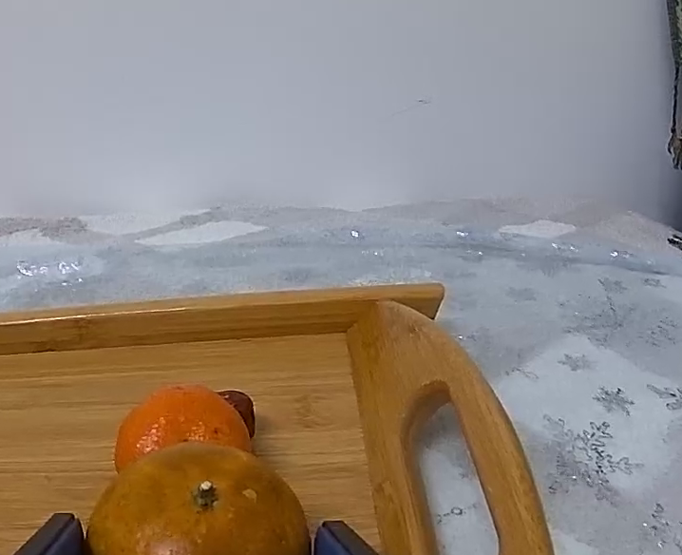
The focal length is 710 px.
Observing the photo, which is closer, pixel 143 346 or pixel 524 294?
pixel 143 346

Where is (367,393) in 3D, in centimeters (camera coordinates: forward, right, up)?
(25.4, 1.0, -4.2)

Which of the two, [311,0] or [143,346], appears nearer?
[143,346]

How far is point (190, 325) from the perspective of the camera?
29.5 centimetres

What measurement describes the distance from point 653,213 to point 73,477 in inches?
23.07

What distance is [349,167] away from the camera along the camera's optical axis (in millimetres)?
594

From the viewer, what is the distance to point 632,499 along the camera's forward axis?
0.709 ft

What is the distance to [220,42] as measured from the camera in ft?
1.78

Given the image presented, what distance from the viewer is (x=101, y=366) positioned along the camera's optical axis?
279 mm

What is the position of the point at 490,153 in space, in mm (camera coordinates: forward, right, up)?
(599, 131, 108)

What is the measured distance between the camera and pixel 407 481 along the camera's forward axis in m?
0.20

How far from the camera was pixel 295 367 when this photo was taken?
277mm

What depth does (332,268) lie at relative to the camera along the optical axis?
1.302ft

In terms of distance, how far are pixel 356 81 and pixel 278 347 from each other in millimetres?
336

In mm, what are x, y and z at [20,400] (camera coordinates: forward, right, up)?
(258, -127, -48)

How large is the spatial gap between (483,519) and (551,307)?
0.568 ft

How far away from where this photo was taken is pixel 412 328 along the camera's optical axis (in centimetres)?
25.5

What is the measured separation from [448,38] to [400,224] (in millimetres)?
193

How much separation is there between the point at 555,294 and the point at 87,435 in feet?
0.82

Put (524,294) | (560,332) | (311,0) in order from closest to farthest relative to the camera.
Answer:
(560,332) < (524,294) < (311,0)

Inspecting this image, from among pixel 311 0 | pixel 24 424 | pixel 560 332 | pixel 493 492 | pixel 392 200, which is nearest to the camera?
pixel 493 492

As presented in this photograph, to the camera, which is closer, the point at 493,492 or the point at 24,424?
the point at 493,492

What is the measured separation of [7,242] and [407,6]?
369 millimetres
